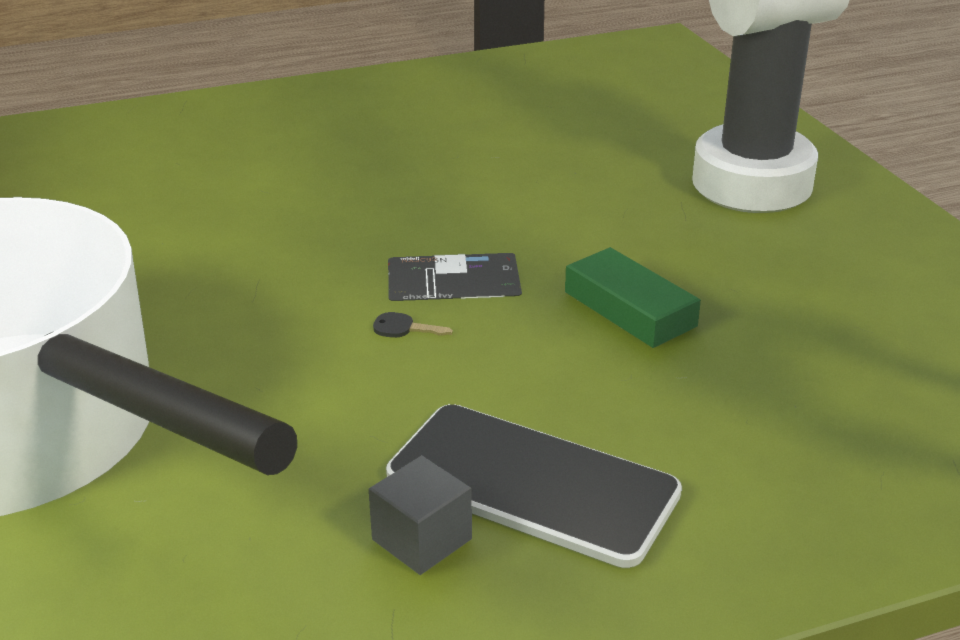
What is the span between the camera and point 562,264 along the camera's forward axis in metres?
0.833

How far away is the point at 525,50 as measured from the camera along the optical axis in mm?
1157

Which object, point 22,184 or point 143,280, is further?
point 22,184

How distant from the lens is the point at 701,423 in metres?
0.690

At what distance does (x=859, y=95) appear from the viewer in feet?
10.421

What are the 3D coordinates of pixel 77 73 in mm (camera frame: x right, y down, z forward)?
(-1075, -659, 3319)

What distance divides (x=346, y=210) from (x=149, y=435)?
27.2 cm

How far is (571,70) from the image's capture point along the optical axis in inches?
43.93

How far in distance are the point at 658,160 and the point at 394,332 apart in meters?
0.308

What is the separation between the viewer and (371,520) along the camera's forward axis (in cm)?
60.5

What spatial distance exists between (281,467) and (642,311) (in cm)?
31.2

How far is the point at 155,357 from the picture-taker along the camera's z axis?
0.745 meters

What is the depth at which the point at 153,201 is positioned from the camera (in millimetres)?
910

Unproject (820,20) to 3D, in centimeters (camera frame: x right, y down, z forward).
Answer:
(23.1, -20.3, 84.1)

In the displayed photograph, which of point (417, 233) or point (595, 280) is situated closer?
point (595, 280)

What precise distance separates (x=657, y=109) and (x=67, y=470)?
0.601 metres

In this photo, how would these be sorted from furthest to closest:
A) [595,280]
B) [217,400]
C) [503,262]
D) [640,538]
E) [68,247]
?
[503,262], [595,280], [68,247], [640,538], [217,400]

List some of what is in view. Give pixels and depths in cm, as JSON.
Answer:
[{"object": "block", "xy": [632, 296], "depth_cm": 75.8}, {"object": "card", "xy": [453, 277], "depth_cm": 81.8}]
